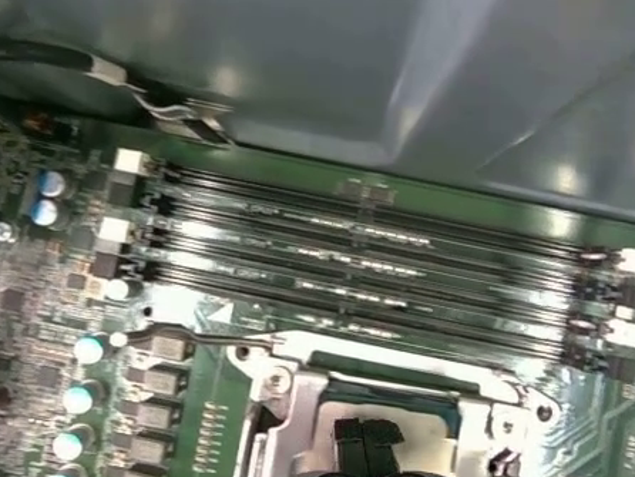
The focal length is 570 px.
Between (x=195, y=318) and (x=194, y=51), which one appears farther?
(x=195, y=318)

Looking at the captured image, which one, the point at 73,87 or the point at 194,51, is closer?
the point at 194,51

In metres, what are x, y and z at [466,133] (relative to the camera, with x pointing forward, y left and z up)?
(0.122, -0.032, 0.023)

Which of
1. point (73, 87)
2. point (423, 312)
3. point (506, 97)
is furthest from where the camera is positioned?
point (423, 312)

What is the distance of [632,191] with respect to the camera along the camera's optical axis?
145 mm

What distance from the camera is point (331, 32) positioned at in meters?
0.096

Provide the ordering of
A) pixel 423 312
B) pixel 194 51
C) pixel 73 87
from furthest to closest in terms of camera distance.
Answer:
pixel 423 312 → pixel 73 87 → pixel 194 51

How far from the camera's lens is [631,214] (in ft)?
0.555

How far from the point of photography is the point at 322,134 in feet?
0.545

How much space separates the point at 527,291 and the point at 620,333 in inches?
1.11

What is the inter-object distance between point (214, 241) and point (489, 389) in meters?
0.096

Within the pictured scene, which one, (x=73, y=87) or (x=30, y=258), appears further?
(x=30, y=258)

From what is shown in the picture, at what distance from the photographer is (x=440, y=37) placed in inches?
3.29

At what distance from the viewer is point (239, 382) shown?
17.6 cm

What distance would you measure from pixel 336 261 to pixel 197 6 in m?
0.096

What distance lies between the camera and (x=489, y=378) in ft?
0.564

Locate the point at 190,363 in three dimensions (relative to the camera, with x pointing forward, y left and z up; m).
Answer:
(0.177, 0.039, -0.039)

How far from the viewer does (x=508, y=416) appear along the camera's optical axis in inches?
6.59

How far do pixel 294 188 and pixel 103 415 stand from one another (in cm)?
9.2

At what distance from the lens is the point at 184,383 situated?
17.5 cm

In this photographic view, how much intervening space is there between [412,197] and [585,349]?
68mm

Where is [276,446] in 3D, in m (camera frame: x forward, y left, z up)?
(0.167, 0.012, -0.061)

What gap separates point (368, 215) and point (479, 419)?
6.9 centimetres
